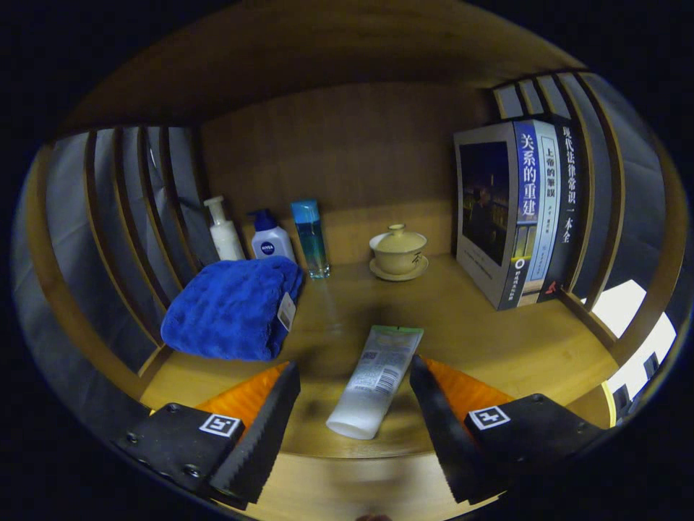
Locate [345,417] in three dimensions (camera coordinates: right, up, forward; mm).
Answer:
(-2, -120, 126)

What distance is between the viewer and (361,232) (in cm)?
40.6

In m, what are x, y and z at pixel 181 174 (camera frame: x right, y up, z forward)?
(-0.275, 0.166, 0.296)

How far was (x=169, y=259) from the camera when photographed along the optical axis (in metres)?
0.267

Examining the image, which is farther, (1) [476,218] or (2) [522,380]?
(1) [476,218]

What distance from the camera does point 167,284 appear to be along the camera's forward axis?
259 mm

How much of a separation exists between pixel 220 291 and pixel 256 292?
0.189ft

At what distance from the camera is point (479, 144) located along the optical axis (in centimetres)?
22.6

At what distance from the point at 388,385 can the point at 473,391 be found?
80 mm

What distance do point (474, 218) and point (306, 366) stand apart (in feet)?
0.997

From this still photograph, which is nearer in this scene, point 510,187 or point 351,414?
point 351,414

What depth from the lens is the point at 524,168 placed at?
0.162 metres

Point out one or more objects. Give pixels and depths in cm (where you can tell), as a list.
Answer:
- blue-capped lotion bottle [271,239]: 35.6 cm
- folded blue towel [235,307]: 24.0 cm
- clear blue bottle [309,239]
- saucer [404,277]: 33.5 cm
- white pump bottle [223,231]: 36.0 cm
- white squeeze tube [376,380]: 15.4 cm

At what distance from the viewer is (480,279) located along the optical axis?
297 millimetres

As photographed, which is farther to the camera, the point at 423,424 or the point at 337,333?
the point at 337,333

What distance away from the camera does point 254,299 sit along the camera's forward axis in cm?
25.1

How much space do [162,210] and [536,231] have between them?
472 millimetres

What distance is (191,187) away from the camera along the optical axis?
1.071ft
